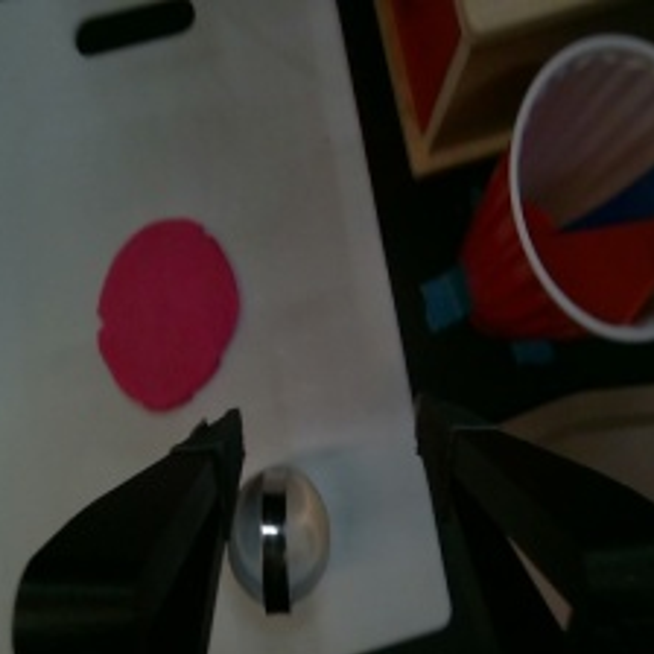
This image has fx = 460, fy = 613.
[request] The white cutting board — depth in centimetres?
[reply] That's 27.7 cm.
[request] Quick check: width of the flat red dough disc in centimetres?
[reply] Maybe 8.1 cm.
